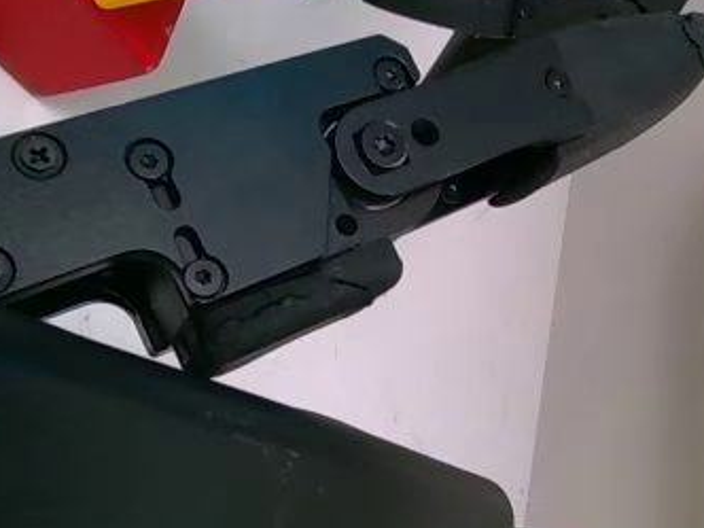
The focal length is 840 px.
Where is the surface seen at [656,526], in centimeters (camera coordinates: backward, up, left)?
(-64.4, -21.2, -24.5)

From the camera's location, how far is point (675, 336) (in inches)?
29.18

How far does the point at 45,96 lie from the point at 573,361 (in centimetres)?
60.0

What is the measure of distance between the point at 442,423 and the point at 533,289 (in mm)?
260

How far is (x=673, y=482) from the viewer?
66.0cm

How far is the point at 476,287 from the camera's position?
0.65 meters

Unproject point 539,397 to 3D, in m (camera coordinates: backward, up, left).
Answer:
(-0.773, -0.126, -0.178)

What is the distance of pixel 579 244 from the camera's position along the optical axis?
86.0 cm

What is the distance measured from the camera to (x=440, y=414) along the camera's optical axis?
57.0cm

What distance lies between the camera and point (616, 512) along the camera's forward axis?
0.67 metres

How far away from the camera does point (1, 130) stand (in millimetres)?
268

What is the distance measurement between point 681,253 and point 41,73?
0.68 m

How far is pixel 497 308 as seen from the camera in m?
0.69

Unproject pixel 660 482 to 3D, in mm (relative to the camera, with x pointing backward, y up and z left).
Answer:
(-665, -182, -256)

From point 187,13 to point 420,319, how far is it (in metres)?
0.27

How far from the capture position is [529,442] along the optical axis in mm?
742

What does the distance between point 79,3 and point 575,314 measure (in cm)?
65.6
